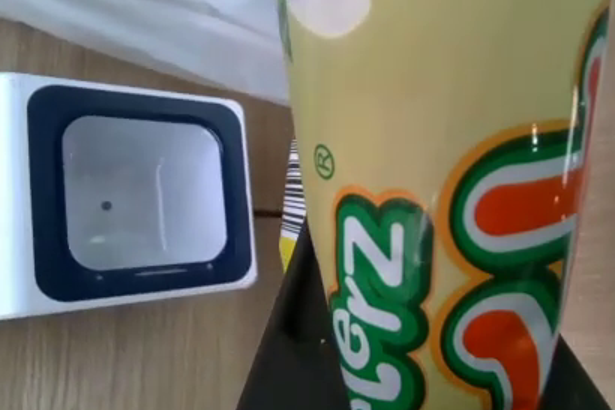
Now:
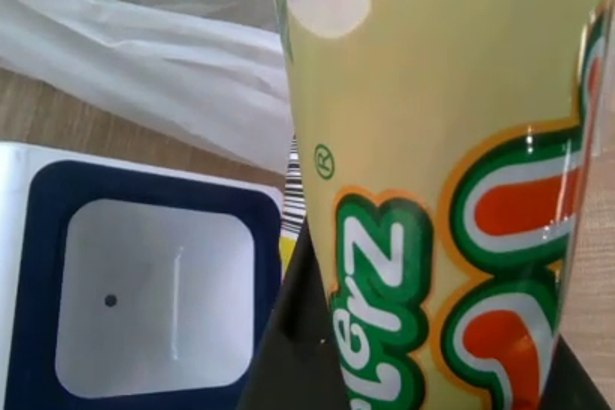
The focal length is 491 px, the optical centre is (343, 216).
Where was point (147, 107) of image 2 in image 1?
[116, 39]
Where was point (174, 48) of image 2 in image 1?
out of view
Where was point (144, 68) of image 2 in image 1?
[108, 3]
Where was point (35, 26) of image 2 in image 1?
out of view
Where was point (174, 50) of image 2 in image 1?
out of view
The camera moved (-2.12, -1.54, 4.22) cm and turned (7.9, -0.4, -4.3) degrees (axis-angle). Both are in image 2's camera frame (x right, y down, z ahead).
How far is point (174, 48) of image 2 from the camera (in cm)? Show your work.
In image 1: out of view, so can't triangulate
Depth ~ 20.3 cm
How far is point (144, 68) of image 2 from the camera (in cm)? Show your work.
In image 1: (108, 3)
Lens distortion: small
Corrected for the turn = (108, 3) rotated by (-7.9, 0.4, 4.3) degrees = (137, 64)
Shift in x = 137 - 144 = -7 px, too small to triangulate
Depth ~ 21.2 cm
